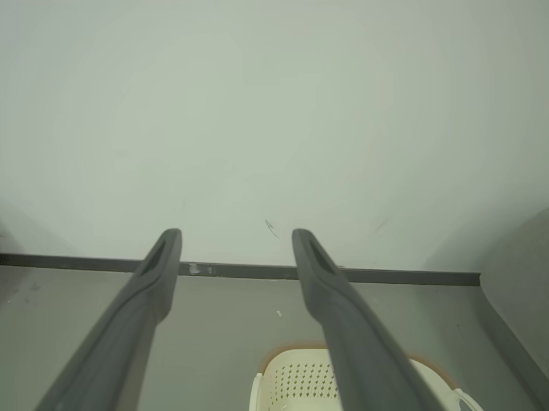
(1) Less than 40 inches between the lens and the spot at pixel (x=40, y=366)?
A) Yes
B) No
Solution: A) Yes
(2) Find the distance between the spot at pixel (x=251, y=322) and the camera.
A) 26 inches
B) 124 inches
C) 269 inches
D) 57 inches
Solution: A) 26 inches
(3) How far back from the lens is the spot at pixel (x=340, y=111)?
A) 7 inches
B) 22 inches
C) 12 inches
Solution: B) 22 inches
